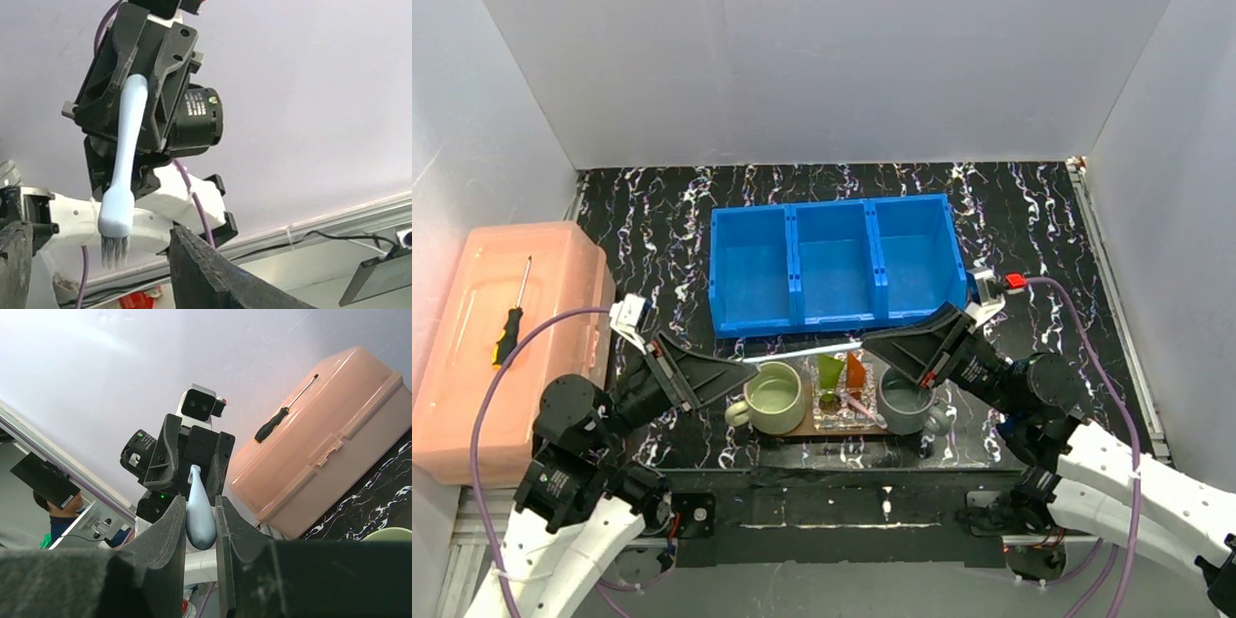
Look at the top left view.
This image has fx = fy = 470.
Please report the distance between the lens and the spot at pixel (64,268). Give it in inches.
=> I'd estimate 35.2 inches.
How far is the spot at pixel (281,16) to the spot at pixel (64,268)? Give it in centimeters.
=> Around 60.7 centimeters, point to point.
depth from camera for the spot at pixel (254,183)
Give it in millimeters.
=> I'd estimate 874 millimeters.
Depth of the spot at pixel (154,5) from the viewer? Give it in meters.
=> It's about 0.384 meters away.
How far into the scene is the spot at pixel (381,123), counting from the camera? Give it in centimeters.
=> Maybe 85.7 centimeters.
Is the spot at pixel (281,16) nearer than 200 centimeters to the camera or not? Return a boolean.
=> true
